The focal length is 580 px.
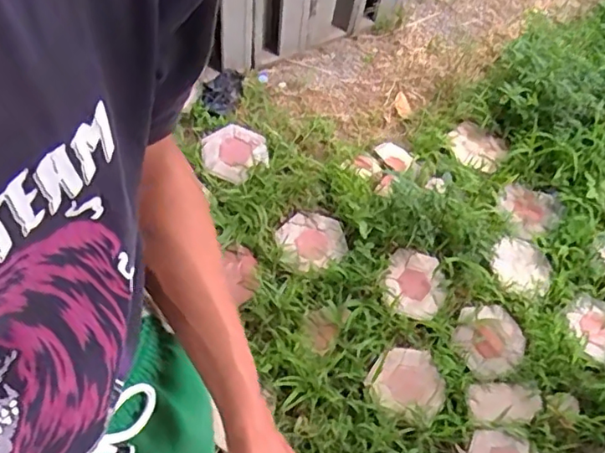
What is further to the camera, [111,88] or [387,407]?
[387,407]

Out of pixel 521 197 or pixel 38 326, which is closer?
pixel 38 326

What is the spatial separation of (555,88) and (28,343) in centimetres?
171.7

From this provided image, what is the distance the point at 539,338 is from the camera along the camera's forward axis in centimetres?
147.9

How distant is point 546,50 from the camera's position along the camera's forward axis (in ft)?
5.873

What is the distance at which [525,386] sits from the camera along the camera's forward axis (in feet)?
4.873

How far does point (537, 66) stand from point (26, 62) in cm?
173.9

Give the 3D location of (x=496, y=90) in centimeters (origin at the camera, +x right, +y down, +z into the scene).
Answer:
(59.1, -41.2, 176.8)

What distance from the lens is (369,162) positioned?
1765 millimetres

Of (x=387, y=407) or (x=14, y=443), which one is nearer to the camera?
(x=14, y=443)

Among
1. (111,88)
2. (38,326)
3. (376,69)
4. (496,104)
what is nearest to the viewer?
(111,88)

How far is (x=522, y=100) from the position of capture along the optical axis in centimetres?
174.9

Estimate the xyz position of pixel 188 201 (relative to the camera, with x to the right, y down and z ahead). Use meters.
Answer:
(-0.089, -0.020, 0.459)

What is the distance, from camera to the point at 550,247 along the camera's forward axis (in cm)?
164.9

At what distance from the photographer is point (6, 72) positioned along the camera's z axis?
0.711 feet

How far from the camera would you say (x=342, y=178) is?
1.694 metres

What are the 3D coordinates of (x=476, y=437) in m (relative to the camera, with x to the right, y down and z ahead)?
(0.435, 0.526, 1.431)

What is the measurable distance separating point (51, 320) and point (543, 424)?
1414mm

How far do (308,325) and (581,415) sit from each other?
716mm

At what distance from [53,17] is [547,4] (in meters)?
2.308

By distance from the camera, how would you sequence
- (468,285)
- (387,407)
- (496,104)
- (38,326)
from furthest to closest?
(496,104) > (468,285) > (387,407) > (38,326)

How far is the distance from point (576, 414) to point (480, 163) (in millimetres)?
760

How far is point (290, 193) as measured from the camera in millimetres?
1678
